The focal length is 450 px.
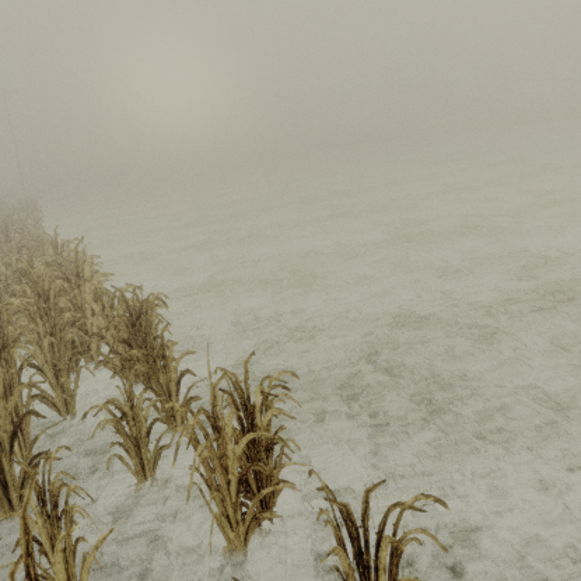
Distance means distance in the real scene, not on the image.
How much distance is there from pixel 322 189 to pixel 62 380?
20343 millimetres

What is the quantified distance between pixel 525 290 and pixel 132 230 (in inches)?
731

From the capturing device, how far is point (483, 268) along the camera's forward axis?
350 inches

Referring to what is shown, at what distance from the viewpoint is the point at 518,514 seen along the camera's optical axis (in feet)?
12.2

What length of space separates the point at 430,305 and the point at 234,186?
103ft

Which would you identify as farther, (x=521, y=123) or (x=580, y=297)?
(x=521, y=123)

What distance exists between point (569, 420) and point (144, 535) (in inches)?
164

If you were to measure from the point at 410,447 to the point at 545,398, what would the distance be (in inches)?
65.4

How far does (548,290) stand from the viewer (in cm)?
738

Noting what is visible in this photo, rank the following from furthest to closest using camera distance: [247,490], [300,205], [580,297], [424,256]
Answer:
[300,205], [424,256], [580,297], [247,490]

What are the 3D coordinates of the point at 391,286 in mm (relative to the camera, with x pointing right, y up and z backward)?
(2042, 120, -8903)

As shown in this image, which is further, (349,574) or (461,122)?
(461,122)

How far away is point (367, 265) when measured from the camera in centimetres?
1045

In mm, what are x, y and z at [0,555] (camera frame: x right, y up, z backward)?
(-2465, -2227, -4500)

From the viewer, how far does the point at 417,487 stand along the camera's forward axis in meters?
4.19

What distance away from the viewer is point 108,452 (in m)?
5.60

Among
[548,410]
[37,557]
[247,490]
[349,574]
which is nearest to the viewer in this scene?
[349,574]

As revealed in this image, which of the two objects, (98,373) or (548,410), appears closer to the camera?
(548,410)

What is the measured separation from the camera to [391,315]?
7.62 m

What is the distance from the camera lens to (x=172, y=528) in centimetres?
439

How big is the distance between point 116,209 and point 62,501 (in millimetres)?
31354
